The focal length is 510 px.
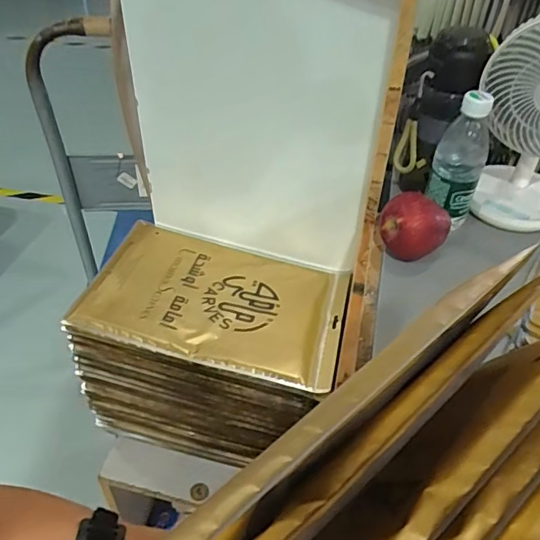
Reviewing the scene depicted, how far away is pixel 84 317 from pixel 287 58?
0.456 metres

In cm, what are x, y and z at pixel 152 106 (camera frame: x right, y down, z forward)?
(-21.6, -30.1, 93.5)

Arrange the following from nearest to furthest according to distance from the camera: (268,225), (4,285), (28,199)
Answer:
(268,225)
(4,285)
(28,199)

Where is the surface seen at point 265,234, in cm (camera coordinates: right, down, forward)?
(-0.8, -5.9, 83.8)

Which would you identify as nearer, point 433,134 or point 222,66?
point 433,134

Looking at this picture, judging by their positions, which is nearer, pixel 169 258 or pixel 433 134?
pixel 433 134

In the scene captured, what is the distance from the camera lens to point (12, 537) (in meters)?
0.368

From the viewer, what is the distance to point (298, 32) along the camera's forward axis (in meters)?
0.655

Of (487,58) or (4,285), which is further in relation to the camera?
(4,285)

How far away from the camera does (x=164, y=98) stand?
90.2cm

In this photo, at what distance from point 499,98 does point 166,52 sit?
472 mm

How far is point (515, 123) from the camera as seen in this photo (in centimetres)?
61.6

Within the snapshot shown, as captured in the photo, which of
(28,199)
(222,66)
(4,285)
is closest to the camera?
(222,66)

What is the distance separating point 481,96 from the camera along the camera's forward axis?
576 millimetres

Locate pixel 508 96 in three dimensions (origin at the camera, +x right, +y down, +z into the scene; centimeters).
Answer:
(27.9, -20.3, 59.5)

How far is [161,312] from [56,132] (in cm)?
48.7

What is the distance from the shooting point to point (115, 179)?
104.3 centimetres

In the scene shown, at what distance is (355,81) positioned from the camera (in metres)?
0.772

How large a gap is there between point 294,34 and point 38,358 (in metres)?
1.055

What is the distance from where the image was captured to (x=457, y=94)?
628 mm

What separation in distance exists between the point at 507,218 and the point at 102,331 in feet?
1.808

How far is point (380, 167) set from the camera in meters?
0.630

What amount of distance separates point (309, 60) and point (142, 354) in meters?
0.471
